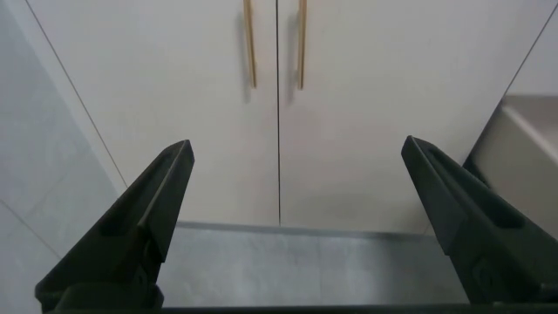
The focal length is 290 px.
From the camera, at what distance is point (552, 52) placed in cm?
45.8

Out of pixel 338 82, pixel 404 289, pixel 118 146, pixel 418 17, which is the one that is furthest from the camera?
pixel 404 289

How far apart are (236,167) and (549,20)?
0.617m

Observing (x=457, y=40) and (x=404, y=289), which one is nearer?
(x=457, y=40)

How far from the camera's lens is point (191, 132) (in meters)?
0.617

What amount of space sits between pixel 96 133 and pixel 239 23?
42.0 centimetres

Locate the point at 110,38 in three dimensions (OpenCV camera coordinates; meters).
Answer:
(-0.287, -0.207, 0.484)

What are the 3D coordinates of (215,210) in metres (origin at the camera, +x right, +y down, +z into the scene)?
(-0.177, 0.146, 0.813)

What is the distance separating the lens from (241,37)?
470 millimetres

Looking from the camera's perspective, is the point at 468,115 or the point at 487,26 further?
the point at 468,115

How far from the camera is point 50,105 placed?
21.62 inches

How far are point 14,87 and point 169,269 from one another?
625 millimetres

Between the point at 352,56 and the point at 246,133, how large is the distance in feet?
0.867

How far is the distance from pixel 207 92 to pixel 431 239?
843 millimetres

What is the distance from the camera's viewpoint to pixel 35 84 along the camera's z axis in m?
0.516

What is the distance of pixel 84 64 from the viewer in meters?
0.518

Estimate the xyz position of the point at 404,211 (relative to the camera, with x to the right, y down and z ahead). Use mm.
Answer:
(346, 142, 771)

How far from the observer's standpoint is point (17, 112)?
48.9 cm

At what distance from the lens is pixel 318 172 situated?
26.93 inches

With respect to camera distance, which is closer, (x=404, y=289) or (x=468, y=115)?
(x=468, y=115)

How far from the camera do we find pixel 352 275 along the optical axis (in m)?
0.857

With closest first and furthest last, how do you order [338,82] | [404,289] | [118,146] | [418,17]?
[418,17] → [338,82] → [118,146] → [404,289]

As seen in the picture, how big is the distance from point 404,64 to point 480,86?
5.95 inches
